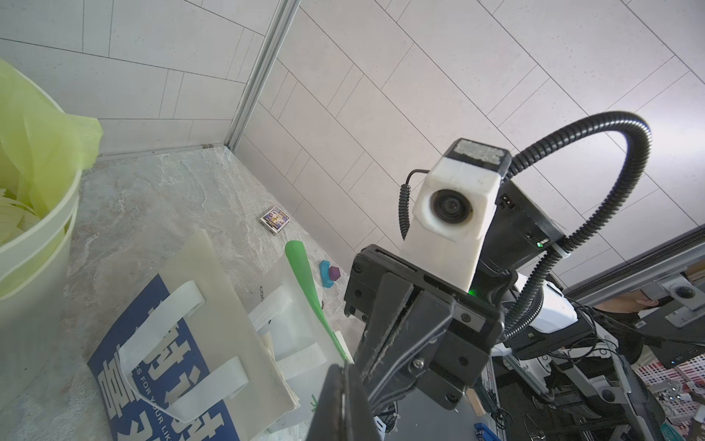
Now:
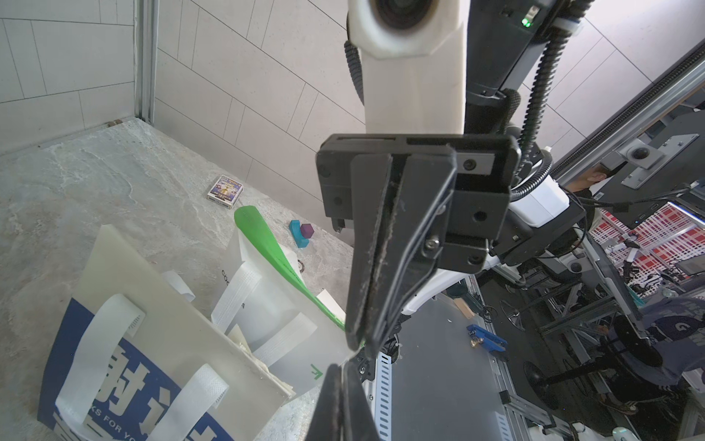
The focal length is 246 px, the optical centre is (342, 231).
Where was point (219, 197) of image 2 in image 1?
[268, 223]
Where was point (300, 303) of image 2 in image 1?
[318, 335]
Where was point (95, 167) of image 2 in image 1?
[185, 176]
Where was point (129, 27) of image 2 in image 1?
[244, 84]
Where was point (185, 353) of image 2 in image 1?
[223, 343]
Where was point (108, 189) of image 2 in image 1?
[189, 195]
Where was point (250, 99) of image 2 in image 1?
[316, 152]
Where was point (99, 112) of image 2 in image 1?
[201, 136]
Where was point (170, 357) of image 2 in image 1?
[211, 343]
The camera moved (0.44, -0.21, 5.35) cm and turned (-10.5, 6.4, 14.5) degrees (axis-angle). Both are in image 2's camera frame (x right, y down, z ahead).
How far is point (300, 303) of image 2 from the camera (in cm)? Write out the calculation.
Same point in image 1: (318, 335)
Lens distortion: small, but non-square pixels can throw off triangulation
Depth by eye ≈ 27.6 cm
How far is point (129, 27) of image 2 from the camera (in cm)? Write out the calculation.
Same point in image 1: (244, 84)
Lens distortion: small, but non-square pixels can throw off triangulation
Depth by eye ≈ 54.5 cm
